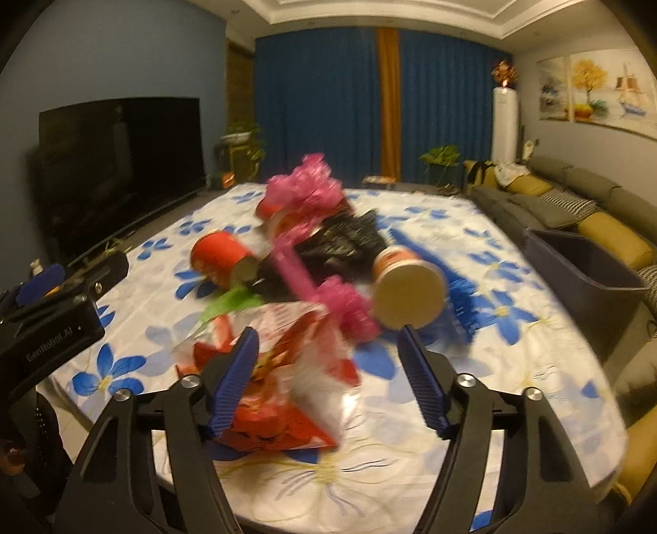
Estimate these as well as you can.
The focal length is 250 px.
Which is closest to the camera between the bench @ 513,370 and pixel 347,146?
the bench @ 513,370
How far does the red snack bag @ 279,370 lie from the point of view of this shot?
13.7 cm
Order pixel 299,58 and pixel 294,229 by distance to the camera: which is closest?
pixel 294,229
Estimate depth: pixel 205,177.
194.3 cm
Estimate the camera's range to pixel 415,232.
45.8 cm
